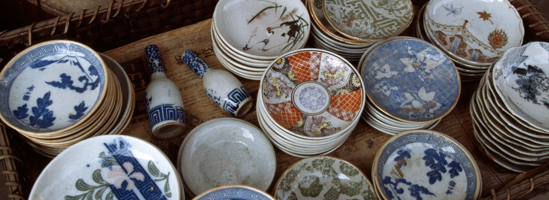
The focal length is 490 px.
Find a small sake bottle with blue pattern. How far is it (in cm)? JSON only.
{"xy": [162, 99], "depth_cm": 54.9}
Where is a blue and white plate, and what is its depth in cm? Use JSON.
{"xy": [411, 80], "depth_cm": 60.7}
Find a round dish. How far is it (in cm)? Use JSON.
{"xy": [312, 93], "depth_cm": 57.6}
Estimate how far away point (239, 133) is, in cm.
56.1
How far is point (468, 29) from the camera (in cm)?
65.4
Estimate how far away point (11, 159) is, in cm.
48.9
